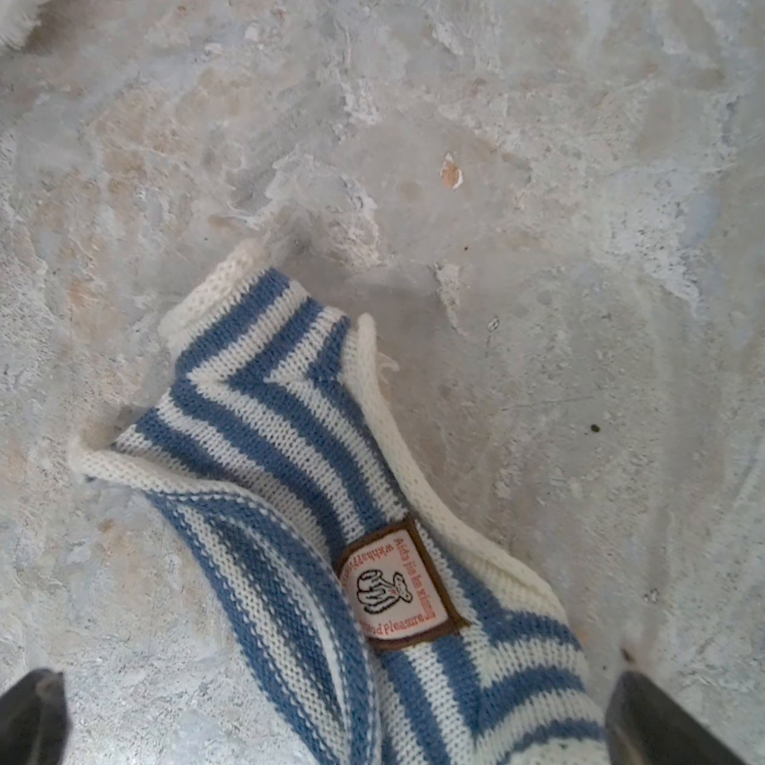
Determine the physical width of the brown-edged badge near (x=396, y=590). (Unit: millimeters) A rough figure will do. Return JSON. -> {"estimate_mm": 28}
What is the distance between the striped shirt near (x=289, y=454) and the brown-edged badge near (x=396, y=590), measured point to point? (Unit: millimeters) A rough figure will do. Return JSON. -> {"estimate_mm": 52}
